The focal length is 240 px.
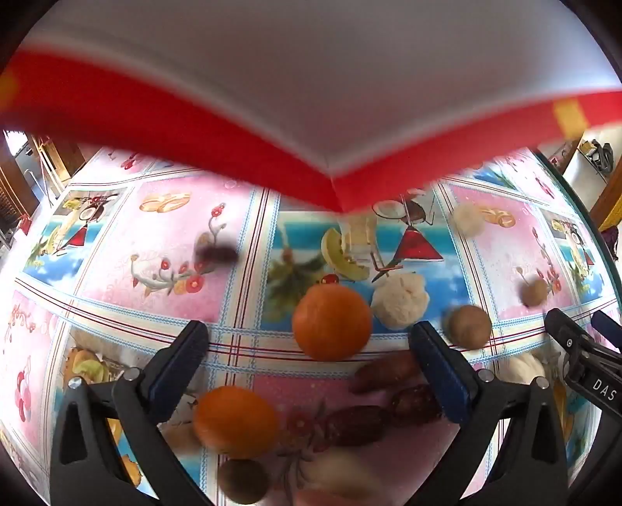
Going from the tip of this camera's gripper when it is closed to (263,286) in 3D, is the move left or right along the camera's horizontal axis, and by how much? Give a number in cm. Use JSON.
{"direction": "left", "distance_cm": 2.4}

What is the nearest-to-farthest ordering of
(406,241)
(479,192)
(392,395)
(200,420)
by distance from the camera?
(200,420)
(392,395)
(406,241)
(479,192)

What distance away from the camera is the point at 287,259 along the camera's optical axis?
0.138 meters

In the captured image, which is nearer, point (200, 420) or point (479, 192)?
point (200, 420)

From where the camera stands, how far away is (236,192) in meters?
0.173

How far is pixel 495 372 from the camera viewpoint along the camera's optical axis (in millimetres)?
93

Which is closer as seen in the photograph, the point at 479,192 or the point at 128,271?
the point at 128,271

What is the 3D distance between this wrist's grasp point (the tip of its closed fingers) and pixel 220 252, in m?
0.067

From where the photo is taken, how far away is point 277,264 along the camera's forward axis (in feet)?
0.446

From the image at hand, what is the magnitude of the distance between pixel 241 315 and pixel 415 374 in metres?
0.093

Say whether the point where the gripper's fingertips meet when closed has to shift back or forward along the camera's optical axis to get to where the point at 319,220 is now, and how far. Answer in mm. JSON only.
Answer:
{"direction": "forward", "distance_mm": 25}

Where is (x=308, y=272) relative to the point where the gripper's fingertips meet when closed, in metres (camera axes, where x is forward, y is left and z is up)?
(0.003, 0.000, 0.026)

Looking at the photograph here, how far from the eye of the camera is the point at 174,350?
8.0cm

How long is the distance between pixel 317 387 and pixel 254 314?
0.048 m

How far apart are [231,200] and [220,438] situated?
0.497 feet

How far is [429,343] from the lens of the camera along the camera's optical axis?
8.6cm

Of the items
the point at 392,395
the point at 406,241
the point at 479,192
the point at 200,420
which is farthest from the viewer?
the point at 479,192

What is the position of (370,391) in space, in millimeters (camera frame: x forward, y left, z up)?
(94, -28, -61)

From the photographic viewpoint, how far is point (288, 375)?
3.95 inches

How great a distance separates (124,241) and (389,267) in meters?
0.194

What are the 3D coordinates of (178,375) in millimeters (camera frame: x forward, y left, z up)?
(75, 51, -46)

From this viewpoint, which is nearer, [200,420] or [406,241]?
[200,420]

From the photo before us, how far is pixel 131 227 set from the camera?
155 mm

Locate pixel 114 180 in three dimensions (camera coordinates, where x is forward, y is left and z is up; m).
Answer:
(0.200, 0.226, 0.089)

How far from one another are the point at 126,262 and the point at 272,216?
114mm

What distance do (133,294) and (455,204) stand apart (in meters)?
0.248

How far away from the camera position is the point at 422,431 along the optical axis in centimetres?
8.0
